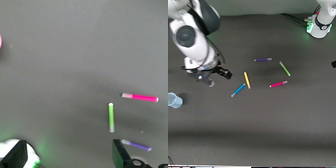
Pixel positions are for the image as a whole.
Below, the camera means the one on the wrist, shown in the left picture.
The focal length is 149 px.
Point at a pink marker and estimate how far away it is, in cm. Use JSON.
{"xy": [140, 97], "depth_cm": 54.5}
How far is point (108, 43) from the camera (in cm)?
47.5
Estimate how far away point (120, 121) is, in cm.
59.5
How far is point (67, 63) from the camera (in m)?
0.508
